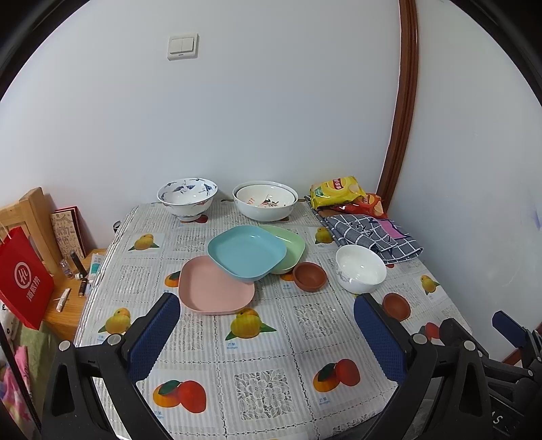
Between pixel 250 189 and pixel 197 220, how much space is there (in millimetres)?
204

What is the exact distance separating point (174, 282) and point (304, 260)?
299mm

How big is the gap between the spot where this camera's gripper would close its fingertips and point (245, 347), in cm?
22.9

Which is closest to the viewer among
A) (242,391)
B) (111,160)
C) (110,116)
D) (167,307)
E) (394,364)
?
(394,364)

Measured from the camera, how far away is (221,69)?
460 mm

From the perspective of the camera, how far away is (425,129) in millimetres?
531

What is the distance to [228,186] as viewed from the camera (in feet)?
2.27

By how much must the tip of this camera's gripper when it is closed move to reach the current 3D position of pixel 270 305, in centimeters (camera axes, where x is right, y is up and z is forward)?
(0.5, -9.7, 24.7)

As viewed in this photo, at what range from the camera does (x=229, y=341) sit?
0.31m

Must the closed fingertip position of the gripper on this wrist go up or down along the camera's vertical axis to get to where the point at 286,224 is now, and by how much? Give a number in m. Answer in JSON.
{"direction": "up", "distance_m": 0.067}

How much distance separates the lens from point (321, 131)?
63.9 cm

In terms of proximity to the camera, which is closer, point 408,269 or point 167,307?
point 167,307

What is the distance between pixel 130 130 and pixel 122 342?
691 millimetres

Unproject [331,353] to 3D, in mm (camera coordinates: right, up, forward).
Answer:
(109, -201, 301)

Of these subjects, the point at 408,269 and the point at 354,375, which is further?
the point at 408,269

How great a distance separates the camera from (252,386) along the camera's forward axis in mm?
250

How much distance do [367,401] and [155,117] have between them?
2.798ft

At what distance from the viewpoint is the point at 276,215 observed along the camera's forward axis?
0.57 m

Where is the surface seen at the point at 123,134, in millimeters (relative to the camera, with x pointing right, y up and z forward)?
(-468, 328, 496)

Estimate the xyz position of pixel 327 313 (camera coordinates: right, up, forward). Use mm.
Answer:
(116, -151, 371)

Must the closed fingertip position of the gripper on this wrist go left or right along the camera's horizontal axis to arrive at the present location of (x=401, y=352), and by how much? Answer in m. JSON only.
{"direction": "right", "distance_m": 0.053}

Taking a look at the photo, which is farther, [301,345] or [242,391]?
[301,345]

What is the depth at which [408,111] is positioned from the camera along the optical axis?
1.860 feet

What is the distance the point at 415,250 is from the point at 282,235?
39.3cm

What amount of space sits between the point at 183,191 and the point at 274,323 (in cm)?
49.8

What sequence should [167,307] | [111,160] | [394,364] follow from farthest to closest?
[111,160] → [167,307] → [394,364]

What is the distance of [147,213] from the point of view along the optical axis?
58.6cm
